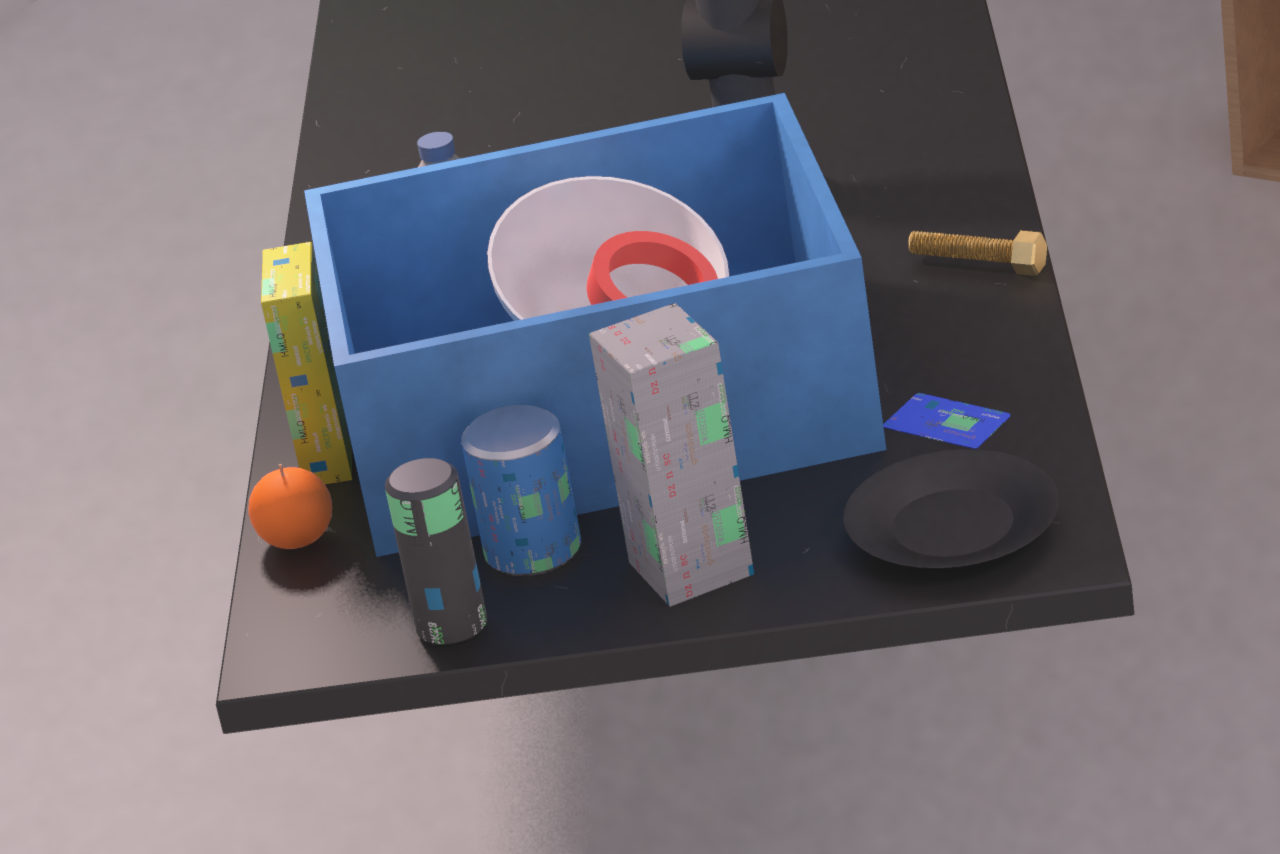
- Pick the farther one: the can at <436, 551> or the bolt at <988, 249>.
[1] the can
[2] the bolt
- [2]
- Pick the farther one: pixel <574, 713> or the box at <305, 361>.
[1] pixel <574, 713>
[2] the box at <305, 361>
- [1]
- Pick the farther one: pixel <18, 778> or the card at <946, 420>.
[1] pixel <18, 778>
[2] the card at <946, 420>
- [1]
- Pick the farther one: pixel <621, 662> or pixel <1262, 264>.
[1] pixel <621, 662>
[2] pixel <1262, 264>
- [2]
